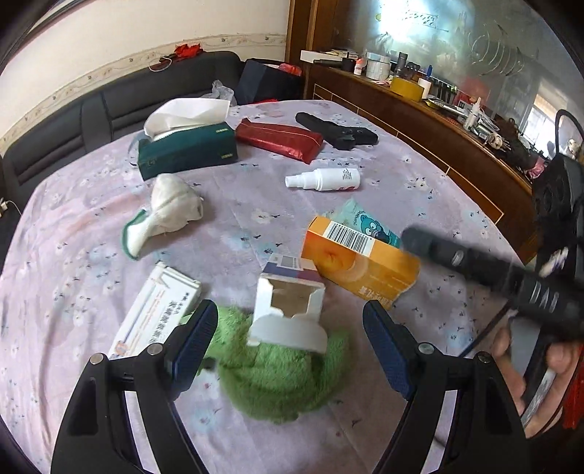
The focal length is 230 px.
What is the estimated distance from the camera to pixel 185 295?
16.9 cm

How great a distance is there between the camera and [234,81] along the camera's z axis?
965mm

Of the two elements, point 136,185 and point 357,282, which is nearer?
point 357,282

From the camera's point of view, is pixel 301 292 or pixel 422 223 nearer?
pixel 301 292

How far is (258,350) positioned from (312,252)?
0.348ft

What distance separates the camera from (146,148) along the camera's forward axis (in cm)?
24.6

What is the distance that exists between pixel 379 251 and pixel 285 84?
1121mm

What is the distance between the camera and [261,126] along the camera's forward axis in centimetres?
37.3

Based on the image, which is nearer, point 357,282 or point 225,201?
point 357,282

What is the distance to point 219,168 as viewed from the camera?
0.27 m

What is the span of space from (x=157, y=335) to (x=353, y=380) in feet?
0.53

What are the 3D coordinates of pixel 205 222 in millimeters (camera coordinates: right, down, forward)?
(-95, -22, 237)

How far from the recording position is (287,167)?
31.4 cm

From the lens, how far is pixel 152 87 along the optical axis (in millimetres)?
819

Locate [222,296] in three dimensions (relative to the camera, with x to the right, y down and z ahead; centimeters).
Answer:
(-6.0, 4.8, 18.8)

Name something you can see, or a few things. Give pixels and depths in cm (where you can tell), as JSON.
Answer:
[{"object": "black sofa", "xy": [72, 121]}, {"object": "brown wooden sideboard", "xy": [420, 121], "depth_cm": 50.1}, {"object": "barcode", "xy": [348, 237], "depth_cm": 18.4}, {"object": "lilac flower-print cloth", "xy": [91, 226]}]

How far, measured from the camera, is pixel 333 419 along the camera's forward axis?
0.423 ft

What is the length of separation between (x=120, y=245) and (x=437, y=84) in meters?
0.94
